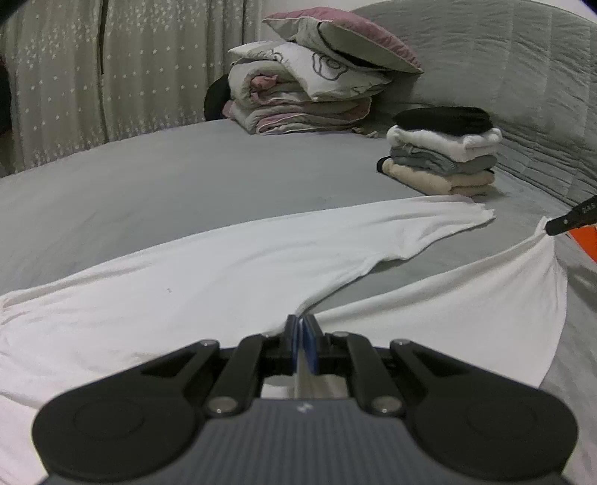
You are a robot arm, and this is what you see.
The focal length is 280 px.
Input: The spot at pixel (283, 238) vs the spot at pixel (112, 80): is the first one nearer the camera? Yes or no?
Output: yes
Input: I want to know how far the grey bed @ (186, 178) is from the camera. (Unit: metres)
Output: It's 0.478 metres away.
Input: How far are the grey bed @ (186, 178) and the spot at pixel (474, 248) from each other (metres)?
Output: Around 0.492 metres, point to point.
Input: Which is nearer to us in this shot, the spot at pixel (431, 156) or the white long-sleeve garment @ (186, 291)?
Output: The white long-sleeve garment @ (186, 291) is in front.
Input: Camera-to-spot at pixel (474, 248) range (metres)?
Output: It's about 0.304 metres away.
